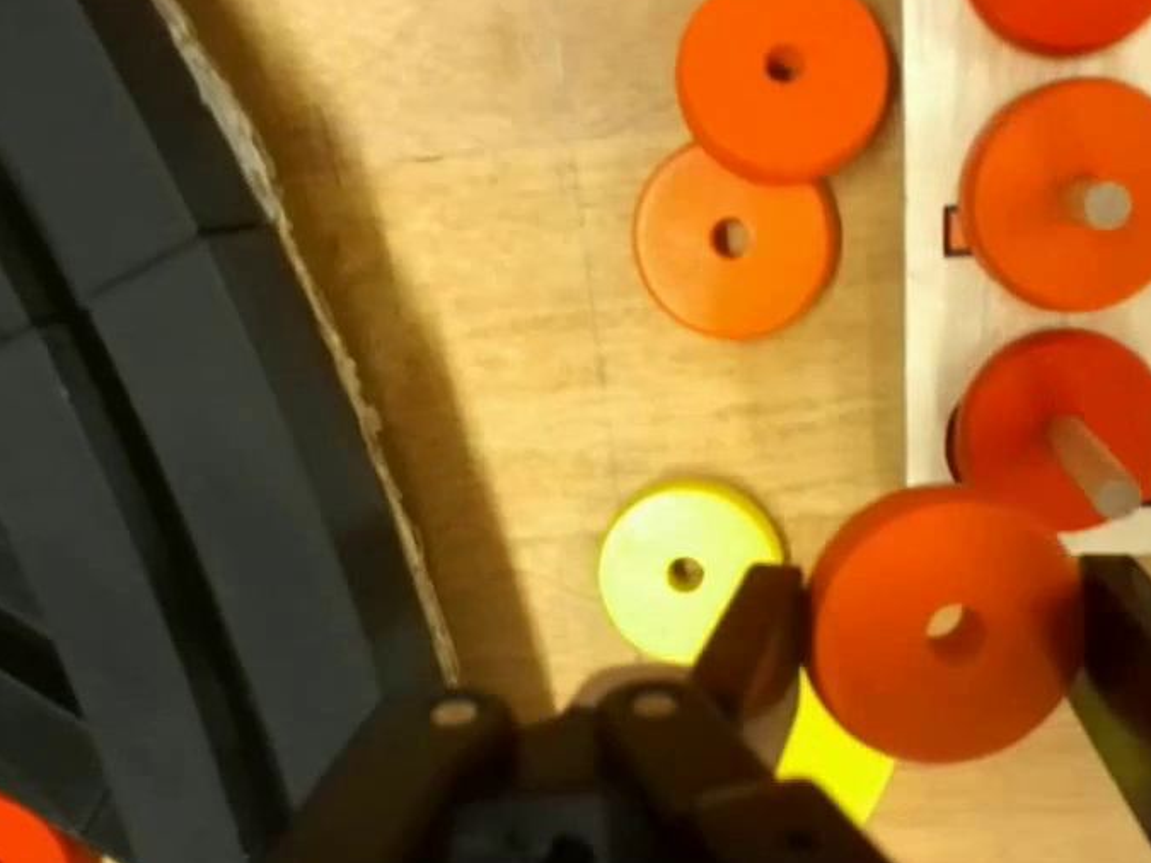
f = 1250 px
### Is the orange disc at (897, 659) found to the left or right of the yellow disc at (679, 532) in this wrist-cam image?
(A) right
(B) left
A

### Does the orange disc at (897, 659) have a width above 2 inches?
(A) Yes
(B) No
B

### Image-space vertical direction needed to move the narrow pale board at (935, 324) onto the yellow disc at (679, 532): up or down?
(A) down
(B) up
A

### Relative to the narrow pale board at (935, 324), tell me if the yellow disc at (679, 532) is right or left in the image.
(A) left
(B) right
A

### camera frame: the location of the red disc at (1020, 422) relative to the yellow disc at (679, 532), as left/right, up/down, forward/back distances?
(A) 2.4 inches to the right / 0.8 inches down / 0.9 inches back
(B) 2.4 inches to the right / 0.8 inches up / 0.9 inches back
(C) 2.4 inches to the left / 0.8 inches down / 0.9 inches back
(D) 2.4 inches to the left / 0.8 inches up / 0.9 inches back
B

